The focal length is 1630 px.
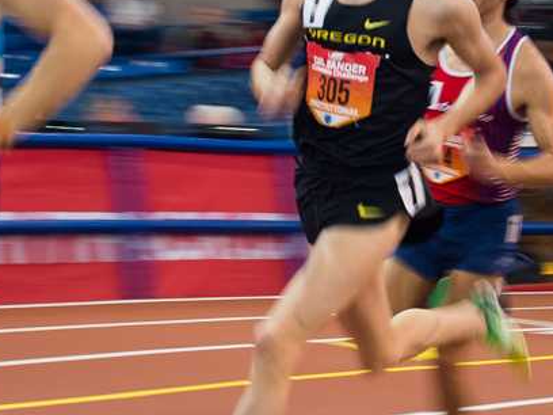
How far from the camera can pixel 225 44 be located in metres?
20.5

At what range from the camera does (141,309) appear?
37.8 feet

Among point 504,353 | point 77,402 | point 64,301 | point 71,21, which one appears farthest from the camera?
point 64,301

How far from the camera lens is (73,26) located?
12.3 ft

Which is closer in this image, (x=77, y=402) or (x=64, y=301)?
(x=77, y=402)

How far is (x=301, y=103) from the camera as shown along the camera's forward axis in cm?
520

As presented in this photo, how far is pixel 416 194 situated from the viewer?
5113 millimetres

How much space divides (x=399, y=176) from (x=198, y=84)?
12408 mm

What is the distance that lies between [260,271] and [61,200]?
6.38ft

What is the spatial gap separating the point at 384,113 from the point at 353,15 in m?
0.32

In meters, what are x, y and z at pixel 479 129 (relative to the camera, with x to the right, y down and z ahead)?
(0.76, -0.29, 6.13)

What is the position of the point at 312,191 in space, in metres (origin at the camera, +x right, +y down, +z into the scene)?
(0.11, -0.05, 5.15)

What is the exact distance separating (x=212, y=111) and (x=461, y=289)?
9310mm

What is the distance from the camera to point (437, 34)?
505cm

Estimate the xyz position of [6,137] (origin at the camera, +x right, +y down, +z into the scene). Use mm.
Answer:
(-614, -158, 3716)

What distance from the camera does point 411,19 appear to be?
500 cm

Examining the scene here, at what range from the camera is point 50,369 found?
29.3ft

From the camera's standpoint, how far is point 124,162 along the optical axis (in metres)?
12.0

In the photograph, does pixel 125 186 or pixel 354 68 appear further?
pixel 125 186

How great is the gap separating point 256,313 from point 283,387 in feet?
23.1

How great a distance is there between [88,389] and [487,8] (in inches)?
131

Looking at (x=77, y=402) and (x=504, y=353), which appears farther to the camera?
(x=77, y=402)

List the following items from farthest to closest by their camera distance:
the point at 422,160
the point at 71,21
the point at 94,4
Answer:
1. the point at 94,4
2. the point at 422,160
3. the point at 71,21
